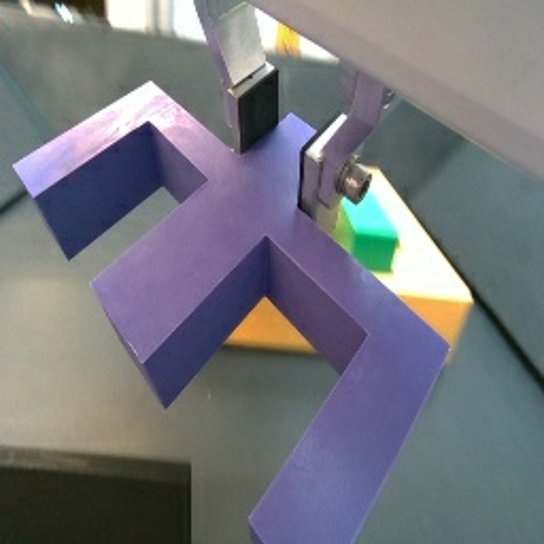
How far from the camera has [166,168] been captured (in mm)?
157

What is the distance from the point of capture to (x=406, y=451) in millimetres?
222

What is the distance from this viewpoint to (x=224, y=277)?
0.111 meters

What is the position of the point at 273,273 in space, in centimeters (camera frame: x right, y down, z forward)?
(0.3, 0.0, 12.8)

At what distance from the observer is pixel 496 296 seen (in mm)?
343

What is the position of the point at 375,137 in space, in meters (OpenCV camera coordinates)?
(0.169, -0.157, 0.513)

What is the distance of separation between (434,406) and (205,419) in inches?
6.80

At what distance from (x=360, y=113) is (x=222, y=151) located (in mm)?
59

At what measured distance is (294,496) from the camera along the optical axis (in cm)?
8.1

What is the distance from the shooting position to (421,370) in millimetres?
97

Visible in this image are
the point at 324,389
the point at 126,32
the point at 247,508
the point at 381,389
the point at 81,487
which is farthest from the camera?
the point at 126,32

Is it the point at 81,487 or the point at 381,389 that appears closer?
the point at 381,389

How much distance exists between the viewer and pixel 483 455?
22.6 cm

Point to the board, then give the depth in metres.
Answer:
[423, 287], 0.261 metres

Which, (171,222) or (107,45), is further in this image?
(107,45)

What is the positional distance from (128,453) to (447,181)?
1.617ft

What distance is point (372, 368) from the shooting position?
0.320ft

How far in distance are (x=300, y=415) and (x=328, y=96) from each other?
0.387 metres
